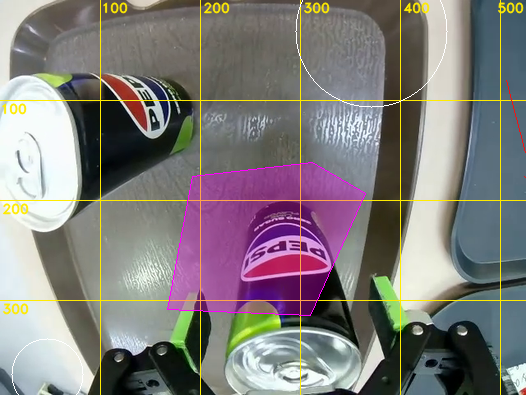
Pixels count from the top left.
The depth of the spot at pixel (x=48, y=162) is 0.073 m.
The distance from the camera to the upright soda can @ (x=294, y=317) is 0.096 m.
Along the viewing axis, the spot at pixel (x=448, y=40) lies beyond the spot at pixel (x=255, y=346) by 0.056 m.
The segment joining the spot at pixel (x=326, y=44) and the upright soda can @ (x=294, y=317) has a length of 0.153 m.
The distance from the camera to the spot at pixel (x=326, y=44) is 0.158 m.
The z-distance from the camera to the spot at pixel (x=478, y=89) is 0.159 m.
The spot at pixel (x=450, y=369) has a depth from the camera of 0.080 m.
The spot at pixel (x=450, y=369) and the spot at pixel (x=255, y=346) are 0.071 m apart.
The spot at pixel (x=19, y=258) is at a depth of 0.242 m.
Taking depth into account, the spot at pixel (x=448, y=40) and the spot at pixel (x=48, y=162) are 0.227 m apart.
